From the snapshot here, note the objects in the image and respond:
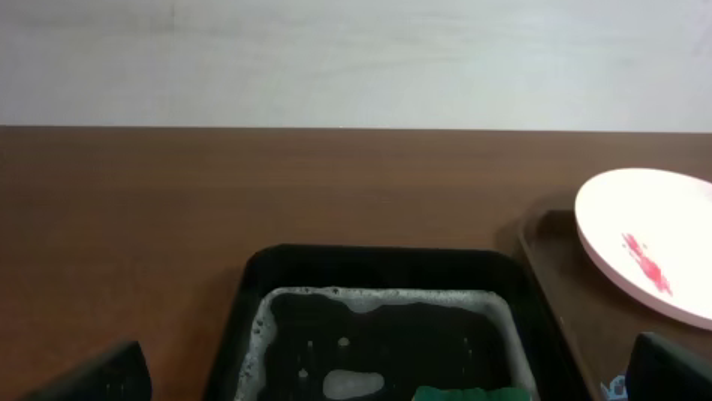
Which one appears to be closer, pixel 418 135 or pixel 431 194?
pixel 431 194

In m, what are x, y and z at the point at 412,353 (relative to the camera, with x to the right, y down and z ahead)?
(0.036, 0.097, 0.310)

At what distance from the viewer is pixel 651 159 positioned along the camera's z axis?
0.580 m

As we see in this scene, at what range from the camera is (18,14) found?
0.555 metres

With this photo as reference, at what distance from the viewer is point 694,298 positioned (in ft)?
1.171

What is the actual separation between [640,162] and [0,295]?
0.643 metres

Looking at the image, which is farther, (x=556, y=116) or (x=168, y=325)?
(x=556, y=116)

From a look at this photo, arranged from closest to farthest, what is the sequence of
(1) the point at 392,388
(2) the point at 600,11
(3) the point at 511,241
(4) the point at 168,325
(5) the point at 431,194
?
(1) the point at 392,388 < (4) the point at 168,325 < (3) the point at 511,241 < (5) the point at 431,194 < (2) the point at 600,11

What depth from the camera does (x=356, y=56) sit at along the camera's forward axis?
1.941 feet

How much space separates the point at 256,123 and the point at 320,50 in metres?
0.125

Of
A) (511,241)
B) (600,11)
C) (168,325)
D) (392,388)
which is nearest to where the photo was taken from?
(392,388)

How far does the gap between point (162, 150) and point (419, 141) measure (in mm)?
298

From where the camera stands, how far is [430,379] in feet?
0.962

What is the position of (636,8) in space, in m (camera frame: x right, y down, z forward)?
(0.350, -0.240, 0.576)

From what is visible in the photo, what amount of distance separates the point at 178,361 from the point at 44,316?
0.105 m

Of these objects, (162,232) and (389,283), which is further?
(162,232)

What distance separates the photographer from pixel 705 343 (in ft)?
1.054

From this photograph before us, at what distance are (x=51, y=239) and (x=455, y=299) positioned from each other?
330 millimetres

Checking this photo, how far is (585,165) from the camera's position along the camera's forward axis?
1.841 ft

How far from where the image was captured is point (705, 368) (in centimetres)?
7.5

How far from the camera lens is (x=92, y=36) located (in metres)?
0.569

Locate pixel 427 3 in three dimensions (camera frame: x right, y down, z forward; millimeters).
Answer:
(85, -232, 565)

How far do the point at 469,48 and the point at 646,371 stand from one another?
56.1cm
